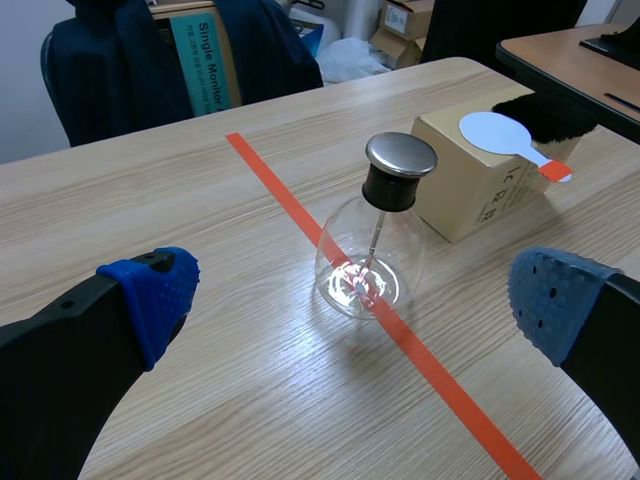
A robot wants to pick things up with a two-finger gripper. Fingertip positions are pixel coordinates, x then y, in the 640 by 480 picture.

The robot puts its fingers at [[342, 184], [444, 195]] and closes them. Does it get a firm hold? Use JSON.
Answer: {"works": true}

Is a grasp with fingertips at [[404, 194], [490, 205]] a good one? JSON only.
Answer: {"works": false, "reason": "finger_hits_object"}

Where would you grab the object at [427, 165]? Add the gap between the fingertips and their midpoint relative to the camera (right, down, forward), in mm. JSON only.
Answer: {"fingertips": [[350, 184], [436, 195]], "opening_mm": 62, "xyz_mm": [50, -42, 283]}

